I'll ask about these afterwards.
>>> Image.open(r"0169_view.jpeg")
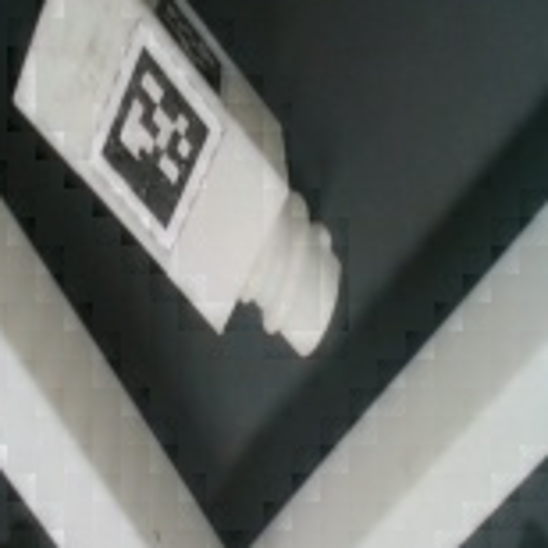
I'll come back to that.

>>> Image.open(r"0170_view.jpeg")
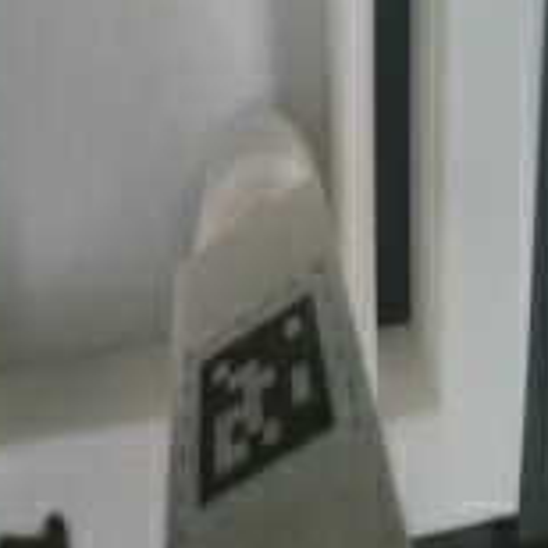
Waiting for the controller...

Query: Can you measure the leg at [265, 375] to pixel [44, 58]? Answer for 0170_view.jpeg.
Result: 91 mm.
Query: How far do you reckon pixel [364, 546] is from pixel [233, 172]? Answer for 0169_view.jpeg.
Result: 80 mm.
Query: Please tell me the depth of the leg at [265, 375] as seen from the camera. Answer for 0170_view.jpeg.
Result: 91 mm.
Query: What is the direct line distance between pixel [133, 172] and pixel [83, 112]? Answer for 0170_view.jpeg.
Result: 16 mm.
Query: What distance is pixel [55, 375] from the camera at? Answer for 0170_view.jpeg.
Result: 156 mm.
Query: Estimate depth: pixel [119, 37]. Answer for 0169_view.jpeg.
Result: 131 mm.
